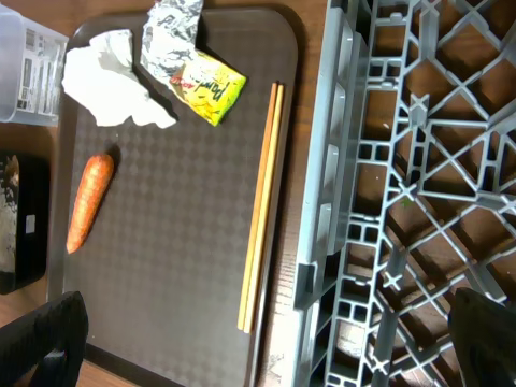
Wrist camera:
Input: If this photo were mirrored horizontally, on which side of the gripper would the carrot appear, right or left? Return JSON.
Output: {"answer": "right"}
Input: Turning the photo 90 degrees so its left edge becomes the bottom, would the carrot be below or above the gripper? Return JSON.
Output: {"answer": "below"}
